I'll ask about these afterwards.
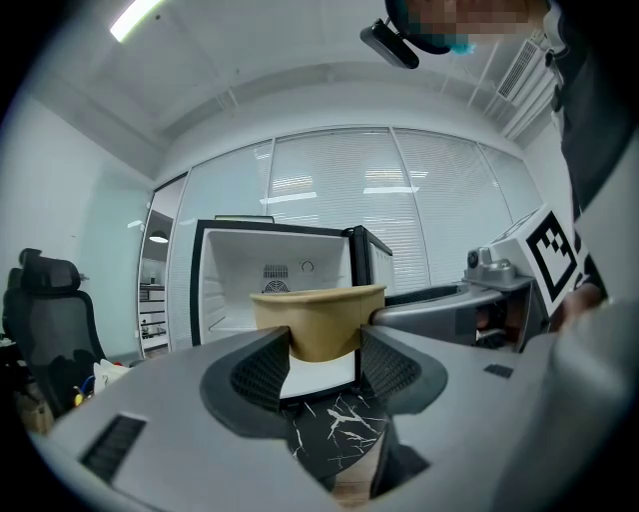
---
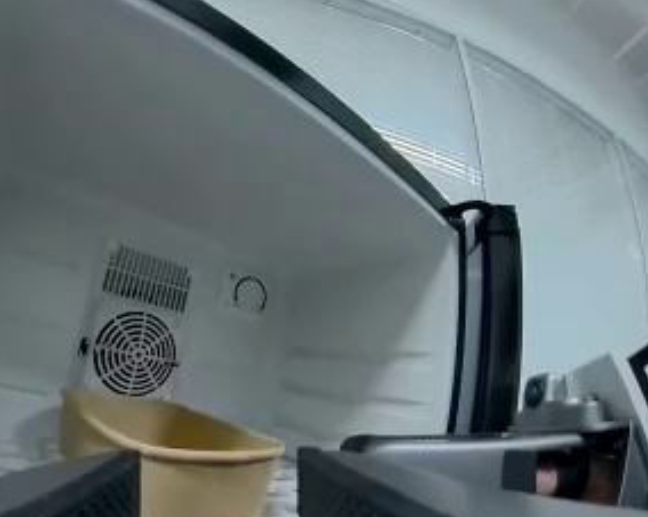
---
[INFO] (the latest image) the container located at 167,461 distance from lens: 13.0 cm
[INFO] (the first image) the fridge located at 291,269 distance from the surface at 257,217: 24.6 cm
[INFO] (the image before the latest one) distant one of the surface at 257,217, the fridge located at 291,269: The fridge located at 291,269
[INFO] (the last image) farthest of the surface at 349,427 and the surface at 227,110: The surface at 349,427
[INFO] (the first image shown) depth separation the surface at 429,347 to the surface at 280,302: 5.2 cm
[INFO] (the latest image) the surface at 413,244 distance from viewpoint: 32.1 cm
